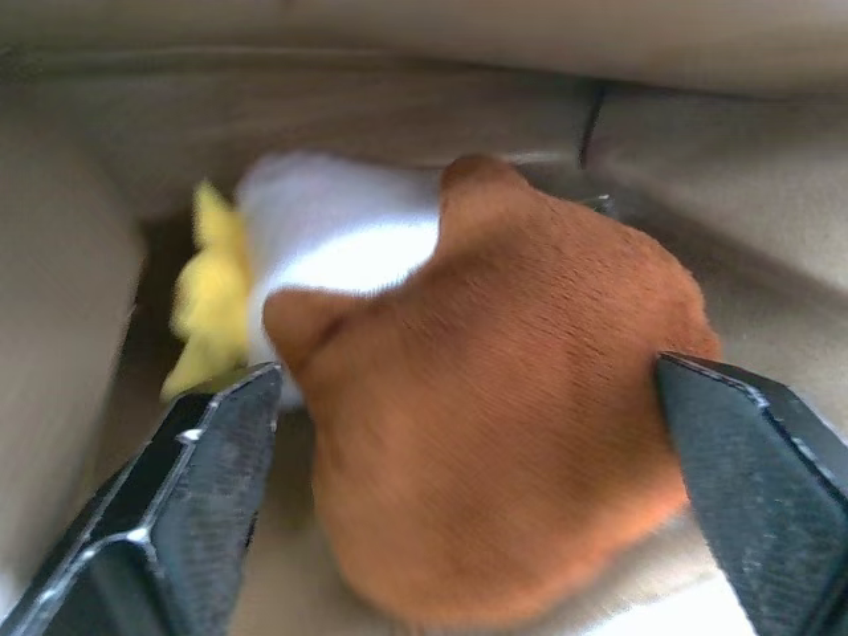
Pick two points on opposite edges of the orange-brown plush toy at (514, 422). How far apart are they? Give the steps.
True span ≈ 6.9 cm
Edges: (409, 279), (611, 553)
Apparent span = √((611 - 409)² + (553 - 279)²) = 340 px
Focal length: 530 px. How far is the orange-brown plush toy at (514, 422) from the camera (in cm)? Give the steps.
Depth = focal length × true span / apparent span = 530 × 6.9 / 340 = 10.8 cm
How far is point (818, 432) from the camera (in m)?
0.068
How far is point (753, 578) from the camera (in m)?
0.075
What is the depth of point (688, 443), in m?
0.091
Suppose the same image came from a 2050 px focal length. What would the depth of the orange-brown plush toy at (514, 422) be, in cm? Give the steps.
Depth = focal length × true span / apparent span = 2050 × 6.9 / 340 = 41.6 cm
